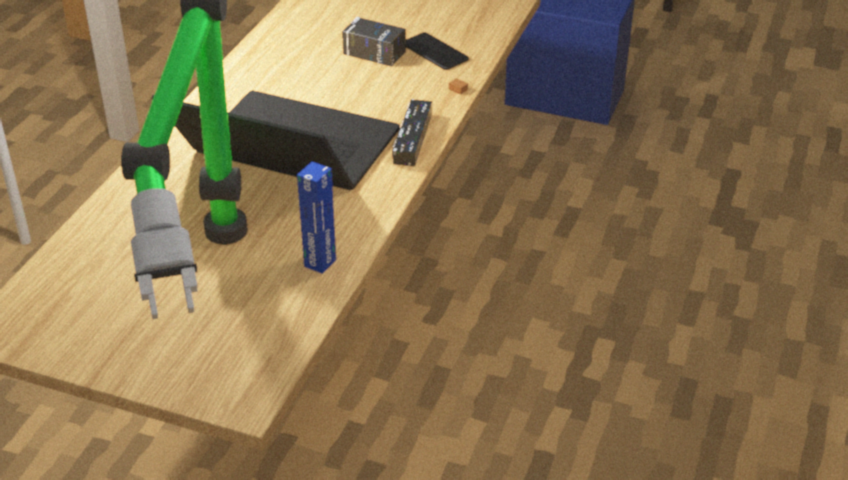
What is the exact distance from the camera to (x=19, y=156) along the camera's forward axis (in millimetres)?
3755

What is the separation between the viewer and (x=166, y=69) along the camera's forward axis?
6.660ft

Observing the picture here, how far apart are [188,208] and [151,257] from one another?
46.8cm

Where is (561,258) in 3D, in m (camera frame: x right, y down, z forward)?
(0.376, 0.051, 3.380)

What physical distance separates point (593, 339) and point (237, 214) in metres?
1.17

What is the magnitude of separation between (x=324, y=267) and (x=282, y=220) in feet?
0.58

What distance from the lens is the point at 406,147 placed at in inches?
97.68

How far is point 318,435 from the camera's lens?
2874mm

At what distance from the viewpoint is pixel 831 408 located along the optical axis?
2.94 metres

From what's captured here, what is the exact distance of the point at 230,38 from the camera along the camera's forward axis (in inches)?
170.03

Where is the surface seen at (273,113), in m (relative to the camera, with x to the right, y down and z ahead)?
(-0.319, -0.268, 2.620)

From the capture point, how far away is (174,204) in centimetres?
197.5

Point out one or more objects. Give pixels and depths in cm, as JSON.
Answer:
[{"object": "box", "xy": [412, 133], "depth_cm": 252.0}]

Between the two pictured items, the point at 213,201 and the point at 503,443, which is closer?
the point at 213,201

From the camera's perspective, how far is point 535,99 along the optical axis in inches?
154.61

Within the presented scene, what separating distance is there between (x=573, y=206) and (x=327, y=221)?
59.51 inches

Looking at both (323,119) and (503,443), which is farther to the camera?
(503,443)

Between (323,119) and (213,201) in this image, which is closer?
(213,201)
